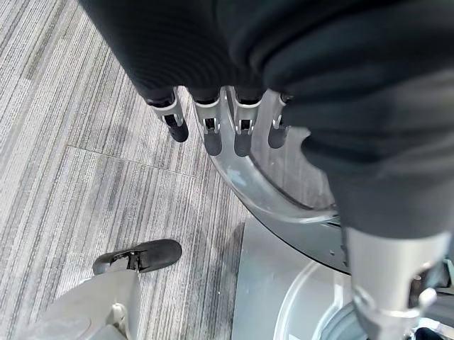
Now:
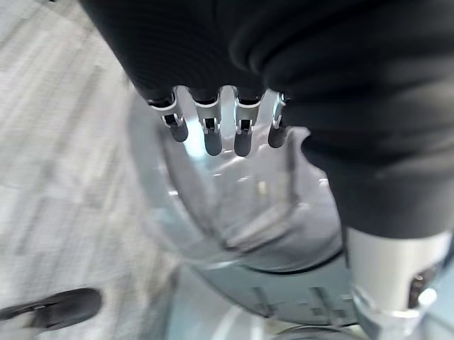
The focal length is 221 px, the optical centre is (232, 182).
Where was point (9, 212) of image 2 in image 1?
[95, 174]
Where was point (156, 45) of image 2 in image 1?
on the gripper
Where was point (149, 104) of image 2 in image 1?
on the gripper
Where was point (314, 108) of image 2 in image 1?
on the gripper
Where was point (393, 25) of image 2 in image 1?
on the gripper
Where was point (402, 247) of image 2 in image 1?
on the gripper
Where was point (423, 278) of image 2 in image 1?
on the gripper
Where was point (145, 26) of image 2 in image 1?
on the gripper
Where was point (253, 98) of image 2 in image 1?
on the gripper
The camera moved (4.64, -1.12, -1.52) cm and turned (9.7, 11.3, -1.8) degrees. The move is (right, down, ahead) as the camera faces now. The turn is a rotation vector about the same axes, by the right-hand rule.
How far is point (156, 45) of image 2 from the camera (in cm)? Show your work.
Match in image 1: it moves with the camera, so can't triangulate
Depth ~ 7.0 cm
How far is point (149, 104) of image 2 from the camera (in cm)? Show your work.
Match in image 1: it moves with the camera, so can't triangulate
Depth ~ 11.2 cm
